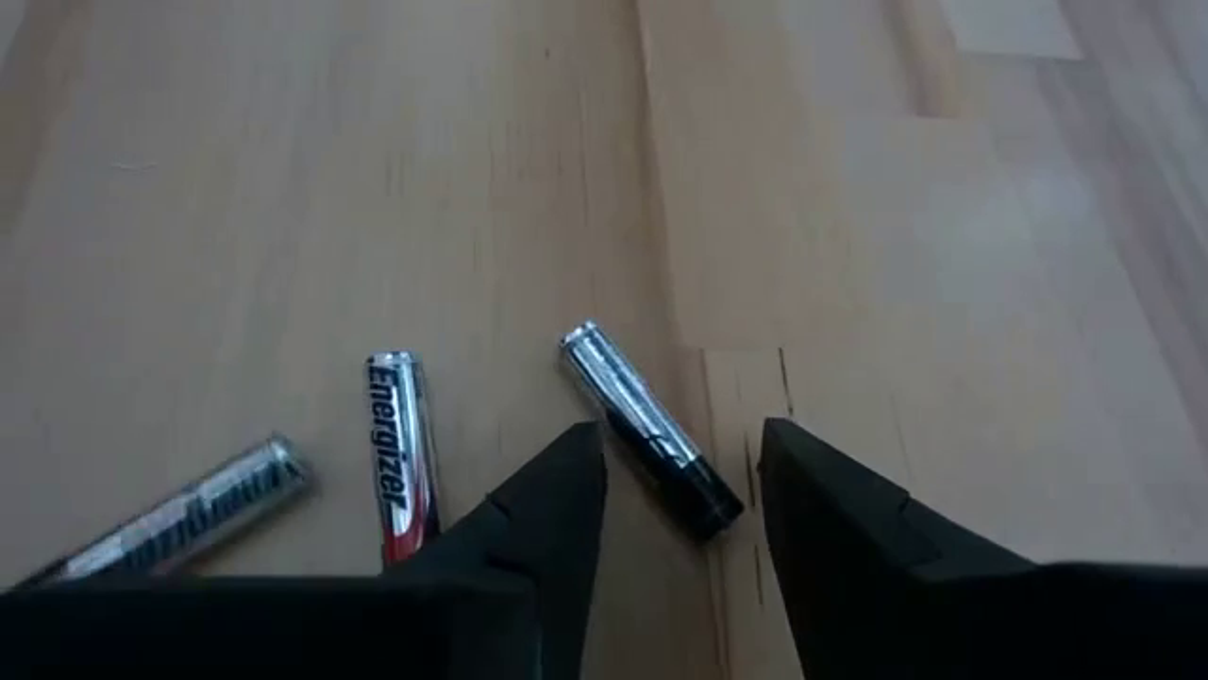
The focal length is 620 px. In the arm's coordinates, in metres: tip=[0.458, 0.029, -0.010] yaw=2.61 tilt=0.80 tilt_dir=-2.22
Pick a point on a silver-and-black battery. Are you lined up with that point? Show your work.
Silver-and-black battery: pixel (650, 425)
Where the gripper would land if it went straight down: (668, 446)
Gap right in the image ≈ -0.004 m
Gap up in the image ≈ 0.001 m
Image right, in the arm's axes = (cos(yaw), sin(yaw)) = (cos(2.61), sin(2.61)) = (-0.862, 0.507)
Image up, in the arm's axes = (-sin(yaw), cos(yaw)) = (-0.507, -0.862)
Move = gap right × image right + gap up × image up = -0.004 × (-0.862, 0.507) + 0.001 × (-0.507, -0.862) = (0.003, -0.003) m
New position = tip + move = (0.458, 0.029) + (0.003, -0.003) = (0.461, 0.026) m
Distance to move = √(0.003² + (-0.003)²) = 0.004 m
Lined up (within 0.02 m)? 0.004 < 0.02, so yes
